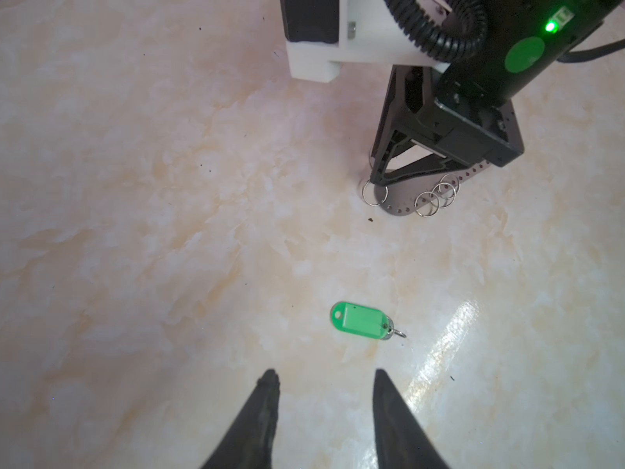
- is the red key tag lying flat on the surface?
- The key tag lying on the surface is green, not red.
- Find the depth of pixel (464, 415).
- 20.8 cm
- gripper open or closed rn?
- It's open, with a gap between the two fingers.
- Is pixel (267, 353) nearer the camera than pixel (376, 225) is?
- Yep
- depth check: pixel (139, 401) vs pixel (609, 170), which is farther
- Pixel (609, 170)
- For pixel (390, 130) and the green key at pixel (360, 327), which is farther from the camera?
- The green key at pixel (360, 327)
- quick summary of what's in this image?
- A green key tag with a metal ring lies on a cream marbled surface, with dark gripper fingers at the bottom edge and part of a black and white robot arm with a coiled cable, plus some metal rings, at the top right.
